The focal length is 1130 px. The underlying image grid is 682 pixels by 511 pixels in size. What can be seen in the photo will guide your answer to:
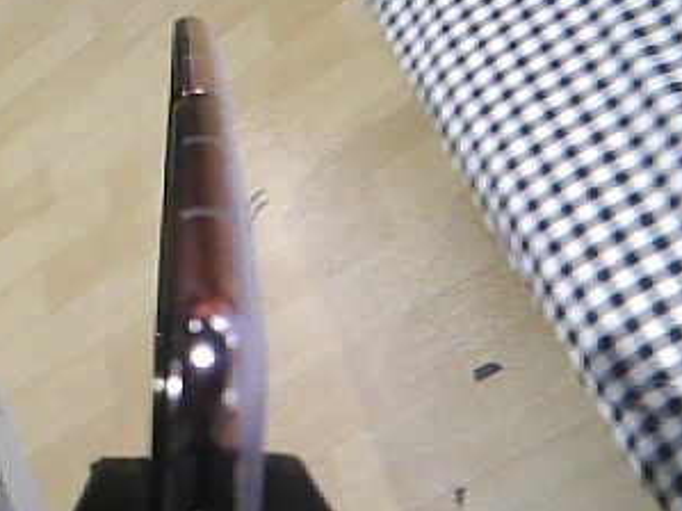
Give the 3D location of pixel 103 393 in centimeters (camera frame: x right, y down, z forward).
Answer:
(-36.3, 21.5, 170.9)

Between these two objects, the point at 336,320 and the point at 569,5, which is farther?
the point at 336,320

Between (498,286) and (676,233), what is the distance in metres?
0.684

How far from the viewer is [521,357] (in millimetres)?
1385

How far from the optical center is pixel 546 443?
131.2cm

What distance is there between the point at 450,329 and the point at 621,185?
2.154 feet

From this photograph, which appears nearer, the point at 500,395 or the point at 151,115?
the point at 500,395

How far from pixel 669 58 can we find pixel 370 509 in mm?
719

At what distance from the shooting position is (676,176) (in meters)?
0.797

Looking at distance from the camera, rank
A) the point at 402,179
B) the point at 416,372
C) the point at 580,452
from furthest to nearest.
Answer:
the point at 402,179
the point at 416,372
the point at 580,452

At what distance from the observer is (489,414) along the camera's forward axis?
4.478 feet

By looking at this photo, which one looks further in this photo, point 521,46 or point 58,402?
point 58,402

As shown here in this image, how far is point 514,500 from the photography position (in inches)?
50.94

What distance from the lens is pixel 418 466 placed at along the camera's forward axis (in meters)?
1.375

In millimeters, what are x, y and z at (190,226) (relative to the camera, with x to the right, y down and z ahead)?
(-15, -3, 115)

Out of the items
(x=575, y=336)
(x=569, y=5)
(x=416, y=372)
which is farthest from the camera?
(x=416, y=372)

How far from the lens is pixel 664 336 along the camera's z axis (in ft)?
2.445

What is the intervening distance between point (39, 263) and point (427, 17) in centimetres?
115.6

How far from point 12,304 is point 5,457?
149.6 centimetres

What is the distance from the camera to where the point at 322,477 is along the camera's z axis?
1431 millimetres

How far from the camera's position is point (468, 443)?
1359mm

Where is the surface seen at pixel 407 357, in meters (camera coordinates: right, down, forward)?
(0.085, 0.131, 1.468)

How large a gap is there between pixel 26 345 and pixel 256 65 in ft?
2.054
